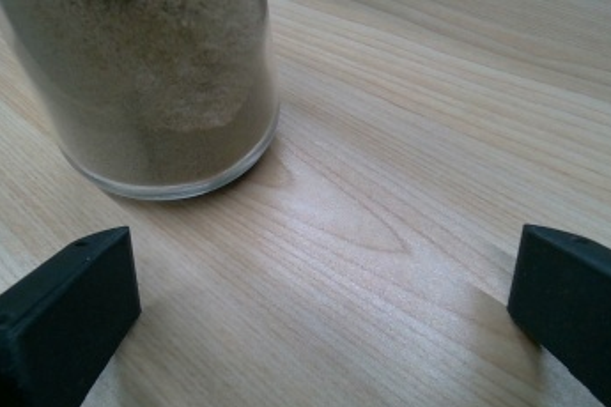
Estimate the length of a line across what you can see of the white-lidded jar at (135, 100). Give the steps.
Actual size ≈ 8.2 cm
Opposite edges: (41, 100), (277, 100)
Size in the image = 277 − 41 = 236 px
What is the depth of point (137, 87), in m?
0.111
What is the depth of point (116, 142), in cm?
12.7
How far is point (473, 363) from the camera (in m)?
0.117
